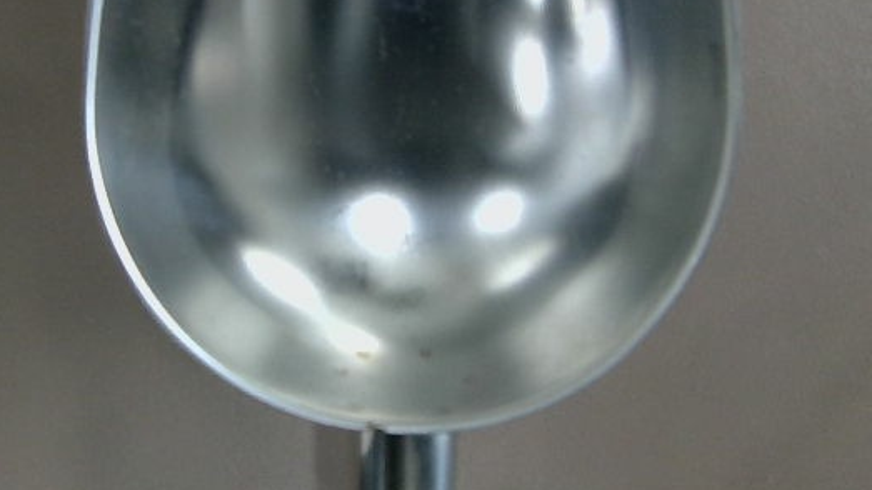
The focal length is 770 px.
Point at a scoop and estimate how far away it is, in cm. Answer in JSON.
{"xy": [410, 60], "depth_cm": 14.6}
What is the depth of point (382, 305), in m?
0.147
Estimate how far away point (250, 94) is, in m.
0.147
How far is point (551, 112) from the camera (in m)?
0.148
